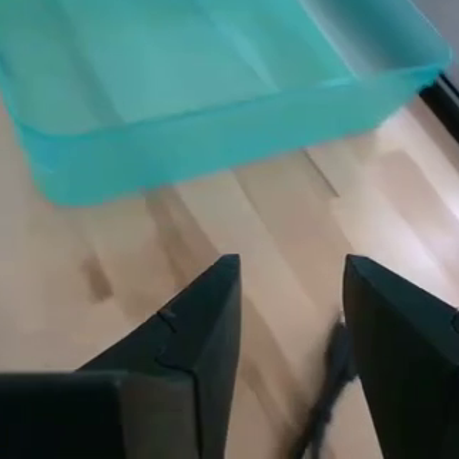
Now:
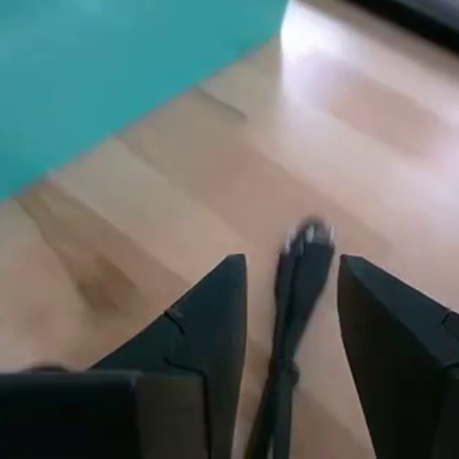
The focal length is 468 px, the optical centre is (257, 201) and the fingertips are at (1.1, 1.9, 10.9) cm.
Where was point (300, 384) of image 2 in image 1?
[331, 427]
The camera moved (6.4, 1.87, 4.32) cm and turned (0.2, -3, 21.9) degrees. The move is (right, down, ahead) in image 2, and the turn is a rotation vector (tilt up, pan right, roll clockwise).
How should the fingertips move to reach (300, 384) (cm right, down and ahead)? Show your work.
In image 1: (331, 427)
Lens distortion: small
Without the rotation = (331, 427) rotated by (-0.2, 3, -21.9) degrees = (437, 383)
Shift in x = 437 - 300 = 137 px
Pixels from centre = 437 - 257 = 180 px
Depth = (focal length * move right - pixels from centre * move ahead) / shift = (468 * 6.4 - 180 * 4.32) / 137 = (2995.2 - 777.6) / 137 = 2217.6 / 137 = 16.2 cm
Right of the camera = (x - centre x) * depth / focal length = (300 - 257) * 16.2 / 468 = 1.5 cm
Down from the camera = (y - centre y) * depth / focal length = (384 - 201) * 16.2 / 468 = 6.3 cm
Offset = (right, down, depth) - fingertips = (1.5, 6.3, 16.2) - (1.1, 1.9, 10.9) = (0.4, 4.4, 5.3) cm
Between the fingers? no
